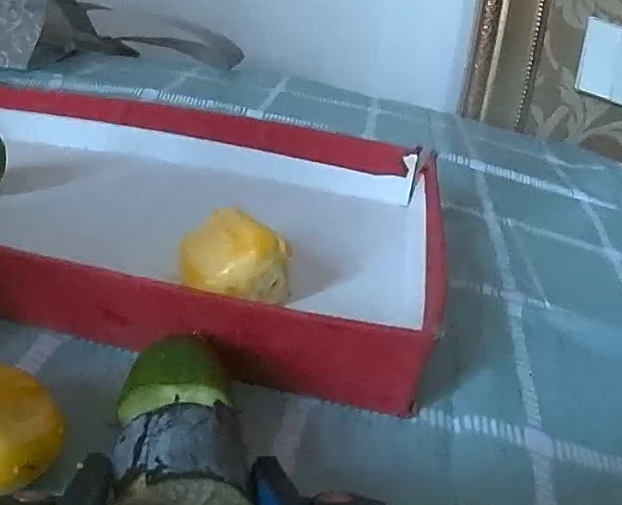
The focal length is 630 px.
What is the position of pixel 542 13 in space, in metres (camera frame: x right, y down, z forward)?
(0.273, -0.272, 0.663)

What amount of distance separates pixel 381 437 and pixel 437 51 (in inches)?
26.90

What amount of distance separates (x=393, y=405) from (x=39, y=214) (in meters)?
0.193

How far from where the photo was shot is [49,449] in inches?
5.87

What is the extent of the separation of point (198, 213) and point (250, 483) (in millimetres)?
209

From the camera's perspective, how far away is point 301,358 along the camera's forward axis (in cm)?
20.5

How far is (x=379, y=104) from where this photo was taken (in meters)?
0.630

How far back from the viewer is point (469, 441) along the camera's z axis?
0.690ft

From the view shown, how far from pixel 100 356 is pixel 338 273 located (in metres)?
0.119

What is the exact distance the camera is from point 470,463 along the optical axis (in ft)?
0.658

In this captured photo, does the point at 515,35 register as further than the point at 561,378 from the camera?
Yes

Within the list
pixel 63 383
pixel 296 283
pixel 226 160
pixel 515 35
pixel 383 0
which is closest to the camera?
pixel 63 383

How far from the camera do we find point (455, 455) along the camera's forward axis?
0.663 ft

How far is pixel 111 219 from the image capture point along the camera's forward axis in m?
0.300

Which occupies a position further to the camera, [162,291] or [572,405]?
[572,405]

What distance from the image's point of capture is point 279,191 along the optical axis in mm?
360

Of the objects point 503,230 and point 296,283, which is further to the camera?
point 503,230

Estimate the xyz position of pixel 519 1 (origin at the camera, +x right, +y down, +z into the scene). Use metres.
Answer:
(0.245, -0.283, 0.660)

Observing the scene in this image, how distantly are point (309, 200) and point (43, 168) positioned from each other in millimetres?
152

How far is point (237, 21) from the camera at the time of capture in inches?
31.54

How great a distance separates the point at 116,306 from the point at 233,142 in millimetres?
189

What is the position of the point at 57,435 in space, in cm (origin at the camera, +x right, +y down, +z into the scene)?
(-6.6, 4.8, 15.3)

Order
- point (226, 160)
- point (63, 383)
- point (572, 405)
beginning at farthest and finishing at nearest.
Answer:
point (226, 160), point (572, 405), point (63, 383)
